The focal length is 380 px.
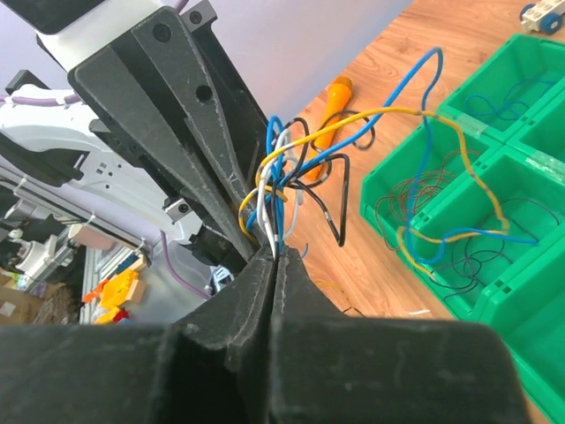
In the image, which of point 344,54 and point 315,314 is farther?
point 344,54

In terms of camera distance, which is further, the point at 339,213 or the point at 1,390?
the point at 339,213

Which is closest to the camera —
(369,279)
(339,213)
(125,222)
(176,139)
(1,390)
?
(1,390)

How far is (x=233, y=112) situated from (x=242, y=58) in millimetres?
675

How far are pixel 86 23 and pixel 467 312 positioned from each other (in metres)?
0.412

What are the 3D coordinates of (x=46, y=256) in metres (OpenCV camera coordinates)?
(-0.850, 0.161, 1.371)

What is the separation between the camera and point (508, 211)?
1.514 feet

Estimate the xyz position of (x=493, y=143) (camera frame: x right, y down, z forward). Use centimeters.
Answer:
(24.8, -8.0, 43.6)

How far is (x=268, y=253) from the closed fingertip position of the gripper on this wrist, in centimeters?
1.8

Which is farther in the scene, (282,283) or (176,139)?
(176,139)

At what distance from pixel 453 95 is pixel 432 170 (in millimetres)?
108

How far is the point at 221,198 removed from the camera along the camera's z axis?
0.161 m

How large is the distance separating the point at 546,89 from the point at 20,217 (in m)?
1.017

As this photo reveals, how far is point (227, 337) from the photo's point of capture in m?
0.063

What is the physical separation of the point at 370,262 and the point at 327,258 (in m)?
0.081

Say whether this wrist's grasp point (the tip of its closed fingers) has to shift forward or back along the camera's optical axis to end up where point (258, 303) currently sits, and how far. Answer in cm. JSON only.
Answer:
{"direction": "back", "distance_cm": 6.0}

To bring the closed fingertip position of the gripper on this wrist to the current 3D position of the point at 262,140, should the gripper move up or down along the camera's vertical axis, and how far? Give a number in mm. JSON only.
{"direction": "up", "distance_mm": 55}

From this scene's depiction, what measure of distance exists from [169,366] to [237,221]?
0.404 ft

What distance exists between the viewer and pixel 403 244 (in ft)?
1.588

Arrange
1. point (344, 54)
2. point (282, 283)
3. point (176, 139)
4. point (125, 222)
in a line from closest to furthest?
point (282, 283) < point (176, 139) < point (344, 54) < point (125, 222)

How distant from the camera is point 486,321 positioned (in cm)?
36.9

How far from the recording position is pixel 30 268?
1.382 meters

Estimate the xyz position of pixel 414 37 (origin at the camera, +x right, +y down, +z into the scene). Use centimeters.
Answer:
(27.0, -35.6, 76.1)

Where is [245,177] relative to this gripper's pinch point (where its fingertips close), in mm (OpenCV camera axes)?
(-14, -34, 34)

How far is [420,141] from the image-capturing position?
0.528 metres

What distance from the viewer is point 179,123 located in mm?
172

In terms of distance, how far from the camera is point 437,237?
0.465m
